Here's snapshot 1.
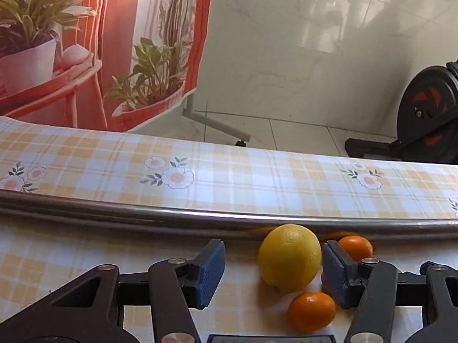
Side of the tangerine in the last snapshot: right.
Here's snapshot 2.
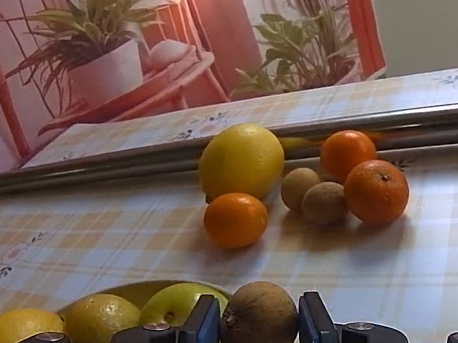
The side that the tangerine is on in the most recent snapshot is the right.
